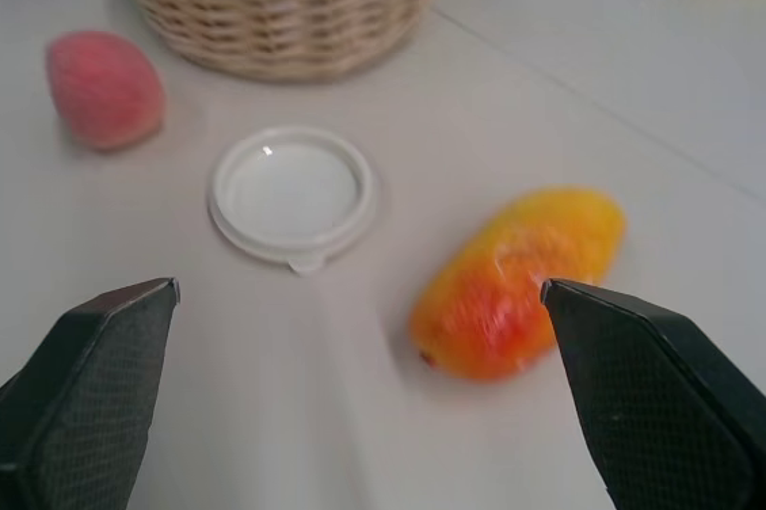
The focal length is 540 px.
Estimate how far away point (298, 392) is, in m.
0.224
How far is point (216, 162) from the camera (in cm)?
29.6
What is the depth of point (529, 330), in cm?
19.2
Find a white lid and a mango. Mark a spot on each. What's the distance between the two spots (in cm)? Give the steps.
White lid: at (294, 190), depth ≈ 27.5 cm
Mango: at (477, 326), depth ≈ 19.2 cm
Difference across the image ≈ 9.1 cm
Depth difference = 27.5 - 19.2 = 8.3 cm
Straight-line distance = √(difference across the image² + depth difference²) = √(9.1² + 8.3²) = 12.3 cm
